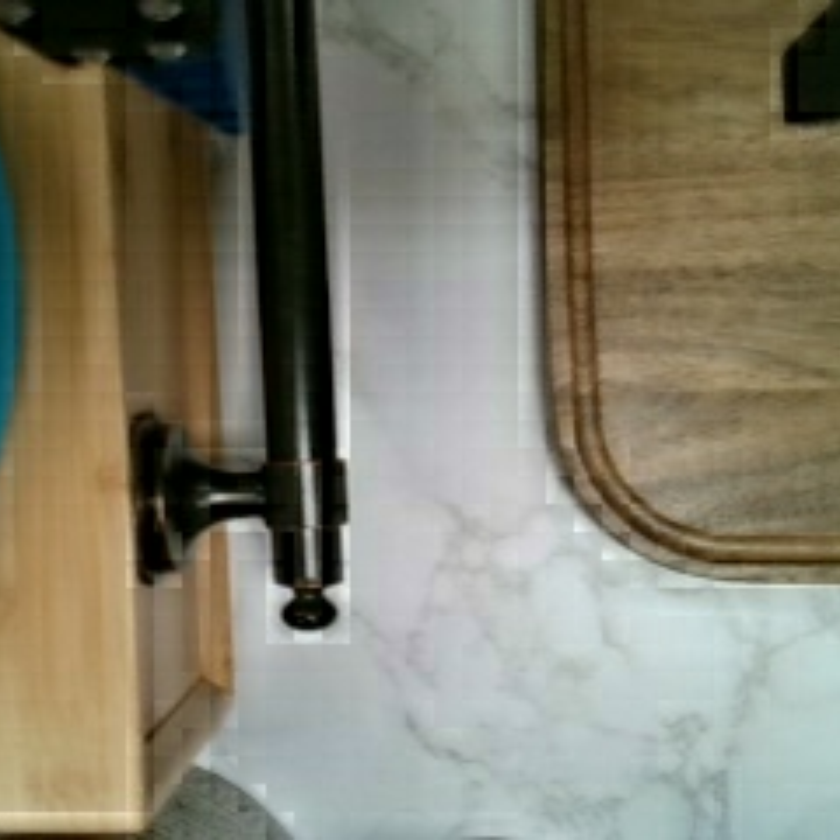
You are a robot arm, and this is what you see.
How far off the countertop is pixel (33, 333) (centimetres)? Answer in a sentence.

Its height is 13 centimeters.

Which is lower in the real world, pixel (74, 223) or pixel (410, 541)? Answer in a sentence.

It's pixel (410, 541).

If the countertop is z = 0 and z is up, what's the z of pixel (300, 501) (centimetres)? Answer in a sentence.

Its height is 9 centimeters.

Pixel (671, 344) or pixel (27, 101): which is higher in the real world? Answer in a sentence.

It's pixel (27, 101).

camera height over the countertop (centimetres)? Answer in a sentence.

It's 39 centimeters up.

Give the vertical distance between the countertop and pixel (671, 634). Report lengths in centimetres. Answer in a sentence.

Its height is 0 centimeters.

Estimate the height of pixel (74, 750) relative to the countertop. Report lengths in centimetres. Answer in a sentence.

It's 13 centimeters up.

